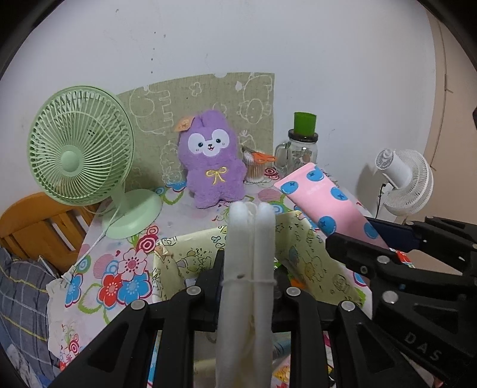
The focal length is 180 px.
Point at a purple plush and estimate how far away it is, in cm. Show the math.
Location: (207, 146)
Edge pixels: (185, 166), (237, 151)
Apparent size = √((237 − 185)² + (166 − 151)²) = 54 px
Real size ≈ 12.2 cm
Distance from the camera = focal length × real size ÷ apparent size = 180 × 12.2 ÷ 54 = 40.7 cm
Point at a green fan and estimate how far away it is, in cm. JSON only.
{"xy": [93, 139], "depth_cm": 18.8}
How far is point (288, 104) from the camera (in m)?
0.444
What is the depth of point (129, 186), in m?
0.473
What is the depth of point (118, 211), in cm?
36.1
